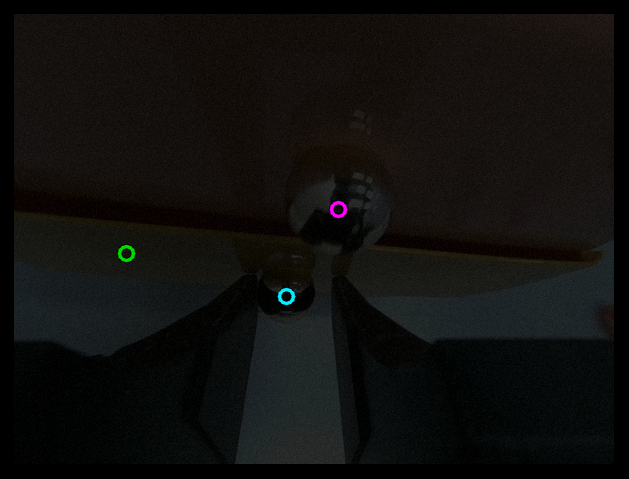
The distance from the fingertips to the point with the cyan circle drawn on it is 1.2 centimeters.
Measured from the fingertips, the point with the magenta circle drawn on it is 8.0 centimeters away.
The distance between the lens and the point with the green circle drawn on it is 13.5 centimeters.
